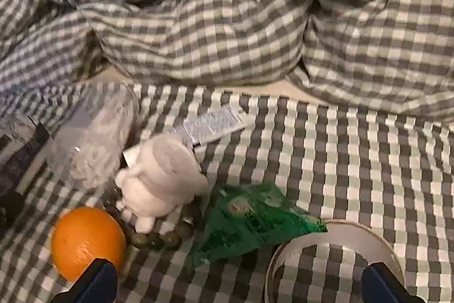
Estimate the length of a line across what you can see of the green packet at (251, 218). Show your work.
Actual size: about 4.0 cm
Edges: (242, 185), (260, 248)
Apparent size = sqrt((260 - 242)^2 + (248 - 185)^2) = 66 px
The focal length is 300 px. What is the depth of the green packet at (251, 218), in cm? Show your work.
Distance from the camera = focal length * actual size / apparent size = 300 * 4.0 / 66 = 18.2 cm
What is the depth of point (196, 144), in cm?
25.3
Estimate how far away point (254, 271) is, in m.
0.184
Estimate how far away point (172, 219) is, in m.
0.214
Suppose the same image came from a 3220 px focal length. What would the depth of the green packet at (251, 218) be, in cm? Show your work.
Distance from the camera = focal length * actual size / apparent size = 3220 * 4.0 / 66 = 195.2 cm
